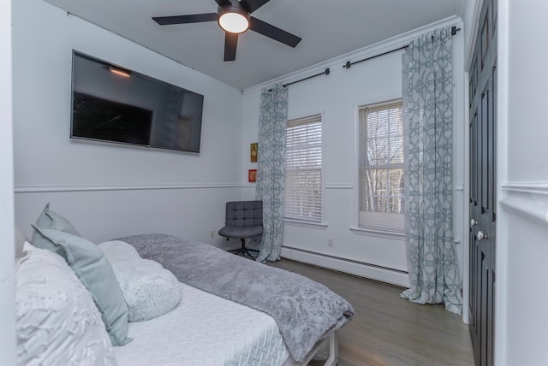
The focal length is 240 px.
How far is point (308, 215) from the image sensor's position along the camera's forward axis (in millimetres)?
3545

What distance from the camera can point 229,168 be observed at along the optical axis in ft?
13.4

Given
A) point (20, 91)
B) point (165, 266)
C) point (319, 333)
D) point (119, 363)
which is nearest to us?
point (119, 363)

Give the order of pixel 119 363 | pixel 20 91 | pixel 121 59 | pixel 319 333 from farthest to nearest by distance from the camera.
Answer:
pixel 121 59 > pixel 20 91 > pixel 319 333 > pixel 119 363

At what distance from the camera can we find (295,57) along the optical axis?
10.4 feet

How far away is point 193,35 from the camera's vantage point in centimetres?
272

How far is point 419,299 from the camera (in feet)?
7.78

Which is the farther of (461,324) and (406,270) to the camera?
(406,270)

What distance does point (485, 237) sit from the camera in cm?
124

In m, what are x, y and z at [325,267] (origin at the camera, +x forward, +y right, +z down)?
(3.27, 0.70, 1.13)

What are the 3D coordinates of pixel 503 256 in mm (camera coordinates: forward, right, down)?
(836, 787, 255)

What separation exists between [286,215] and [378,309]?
1845 mm

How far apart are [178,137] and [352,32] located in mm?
2445

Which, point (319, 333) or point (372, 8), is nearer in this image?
point (319, 333)

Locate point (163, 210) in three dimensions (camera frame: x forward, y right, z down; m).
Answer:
(3.17, -1.45, 0.36)

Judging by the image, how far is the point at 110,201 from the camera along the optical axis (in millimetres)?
2717

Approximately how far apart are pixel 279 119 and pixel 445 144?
7.12ft

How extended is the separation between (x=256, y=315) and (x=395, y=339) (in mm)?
1274

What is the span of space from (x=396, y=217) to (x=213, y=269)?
2184 millimetres

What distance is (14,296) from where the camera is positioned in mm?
332

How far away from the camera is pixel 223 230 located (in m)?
3.52

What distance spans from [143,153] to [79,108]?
78 cm

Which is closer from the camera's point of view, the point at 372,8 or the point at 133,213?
the point at 372,8
